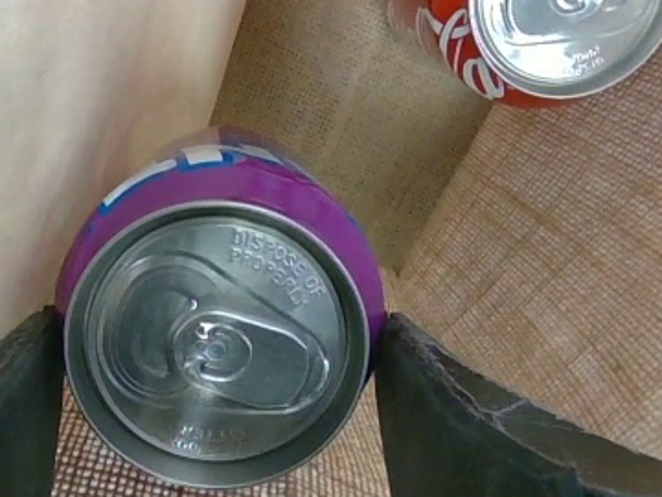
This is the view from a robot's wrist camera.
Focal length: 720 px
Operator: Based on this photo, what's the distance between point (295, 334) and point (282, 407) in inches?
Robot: 0.6
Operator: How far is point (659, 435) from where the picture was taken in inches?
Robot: 7.5
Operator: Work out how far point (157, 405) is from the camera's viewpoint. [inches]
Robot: 5.0
